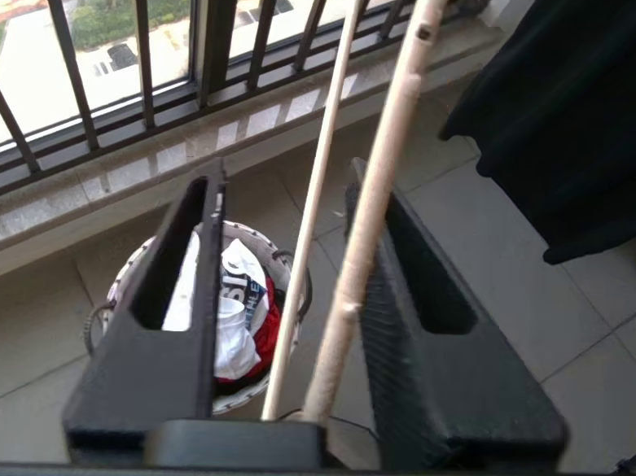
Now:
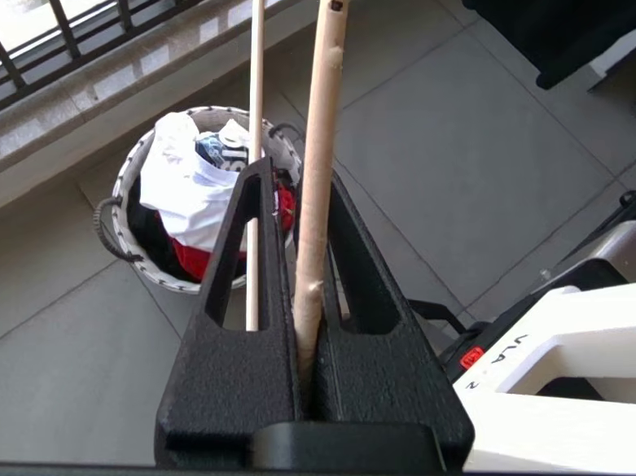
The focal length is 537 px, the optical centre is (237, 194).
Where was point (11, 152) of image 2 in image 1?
[15, 233]
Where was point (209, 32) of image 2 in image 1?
[227, 139]
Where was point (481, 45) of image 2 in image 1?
hidden
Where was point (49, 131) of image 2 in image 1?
[55, 217]
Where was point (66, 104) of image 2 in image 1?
[76, 190]
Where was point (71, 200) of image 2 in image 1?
[66, 277]
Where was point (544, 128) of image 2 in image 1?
[546, 269]
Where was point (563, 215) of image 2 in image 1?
[556, 362]
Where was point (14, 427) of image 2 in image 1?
out of view
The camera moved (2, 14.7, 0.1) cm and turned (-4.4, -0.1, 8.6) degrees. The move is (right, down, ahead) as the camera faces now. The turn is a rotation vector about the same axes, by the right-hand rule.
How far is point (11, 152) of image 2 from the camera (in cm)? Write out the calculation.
Match in image 1: (15, 233)
Lens distortion: small
With the camera's turn undone = (15, 233) rotated by (4.4, 0.1, -8.6) degrees = (22, 224)
Parallax in y = 224 − 152 = 72 px
Pixels from centre = 224 − 194 = 30 px
Depth = (focal length × move down − pixels from centre × move ahead) / parallax = (537 × 14.7 − 30 × 0.1) / 72 = (7893.9 − 3) / 72 = 7890.9 / 72 = 109.6 cm
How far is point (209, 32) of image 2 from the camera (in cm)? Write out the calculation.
Match in image 1: (227, 139)
Lens distortion: small
With the camera's turn undone = (227, 139) rotated by (4.4, 0.1, -8.6) degrees = (217, 99)
Parallax in y = 99 − 32 = 67 px
Pixels from centre = 99 − 194 = -95 px
Depth = (focal length × move down − pixels from centre × move ahead) / parallax = (537 × 14.7 − (-95) × 0.1) / 67 = (7893.9 − (-9.5)) / 67 = 7903.4 / 67 = 118.0 cm
